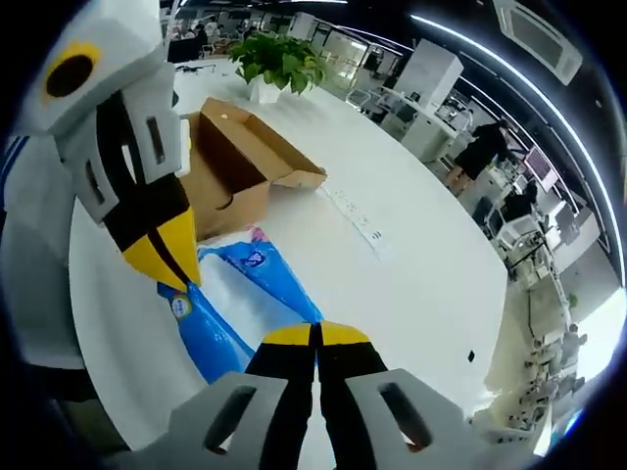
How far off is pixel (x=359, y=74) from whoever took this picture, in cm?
About 259.6 cm.
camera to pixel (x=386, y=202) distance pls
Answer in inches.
About 20.1 in.
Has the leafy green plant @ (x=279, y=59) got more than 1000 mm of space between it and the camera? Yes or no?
no
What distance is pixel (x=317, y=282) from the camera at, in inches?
Depth: 12.5 in.
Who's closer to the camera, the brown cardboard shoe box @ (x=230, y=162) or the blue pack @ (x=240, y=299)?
The blue pack is closest.
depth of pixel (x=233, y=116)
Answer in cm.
It's roughly 44.1 cm from the lens.
